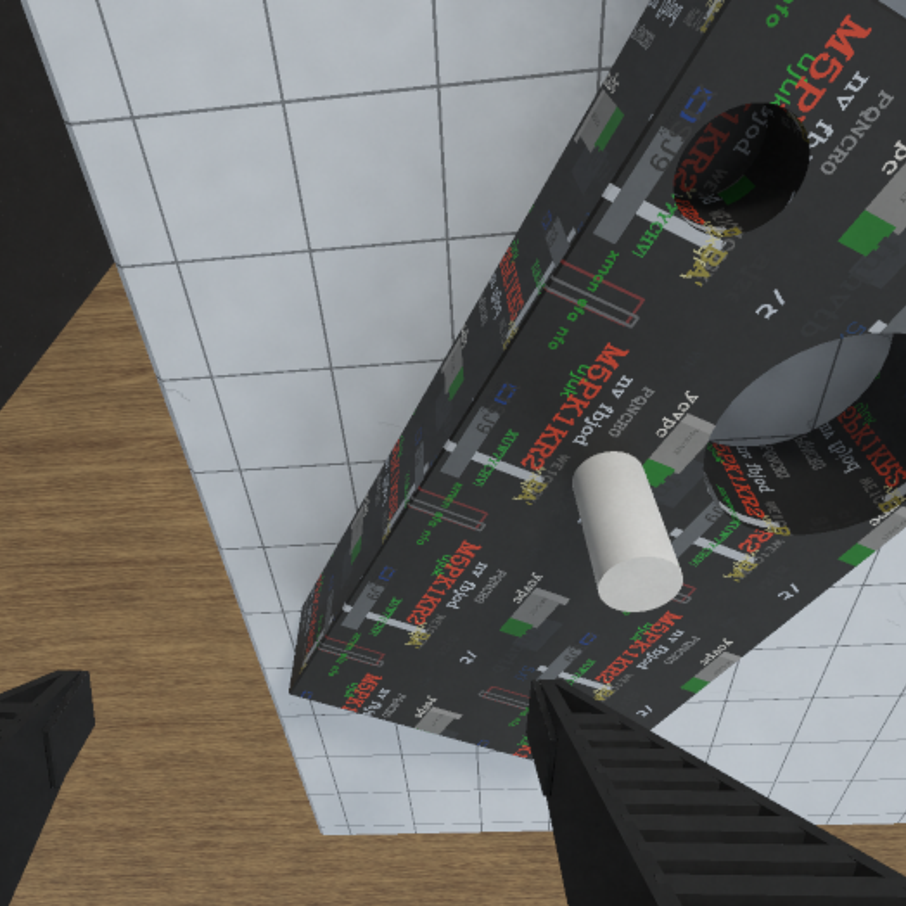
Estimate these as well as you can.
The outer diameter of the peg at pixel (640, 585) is 0.013 m.
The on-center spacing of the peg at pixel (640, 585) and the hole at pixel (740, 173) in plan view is 0.057 m.
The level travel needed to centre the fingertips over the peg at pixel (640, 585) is 0.055 m.
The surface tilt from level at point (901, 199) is 0 degrees.
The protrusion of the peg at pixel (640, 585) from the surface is 0.026 m.
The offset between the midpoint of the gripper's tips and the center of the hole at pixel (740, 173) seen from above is 0.094 m.
